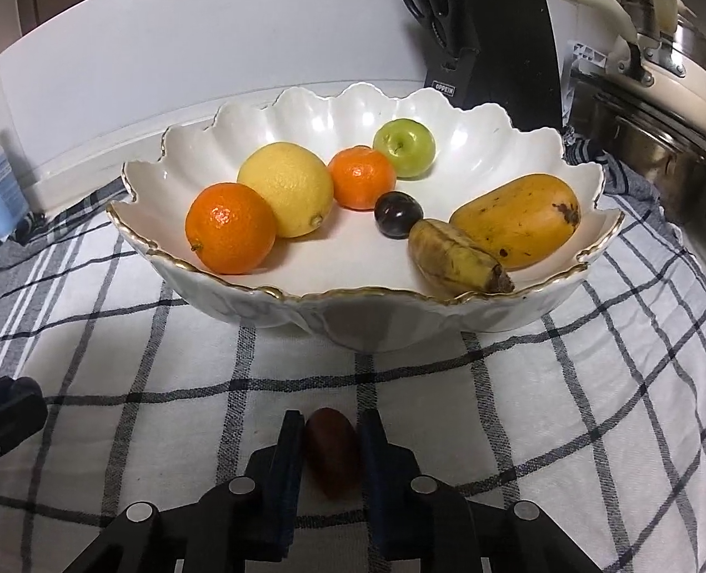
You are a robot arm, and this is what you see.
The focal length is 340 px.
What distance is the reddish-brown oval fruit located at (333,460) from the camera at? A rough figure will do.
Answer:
4 in
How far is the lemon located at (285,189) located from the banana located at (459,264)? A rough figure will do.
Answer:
4 in
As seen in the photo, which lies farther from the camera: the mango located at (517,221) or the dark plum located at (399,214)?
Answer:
the dark plum
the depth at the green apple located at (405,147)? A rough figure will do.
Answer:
9 in
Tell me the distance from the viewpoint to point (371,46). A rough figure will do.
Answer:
13 in
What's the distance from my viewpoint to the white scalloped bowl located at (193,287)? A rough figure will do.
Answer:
4 in
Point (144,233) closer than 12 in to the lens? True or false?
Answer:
true
